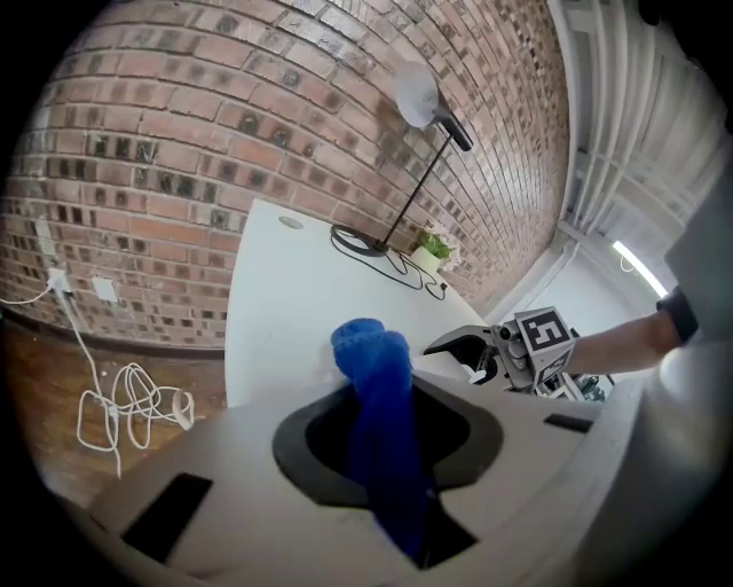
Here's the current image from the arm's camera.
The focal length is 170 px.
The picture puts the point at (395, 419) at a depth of three inches.
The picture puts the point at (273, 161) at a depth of twelve inches.
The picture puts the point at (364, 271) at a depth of fifteen inches.
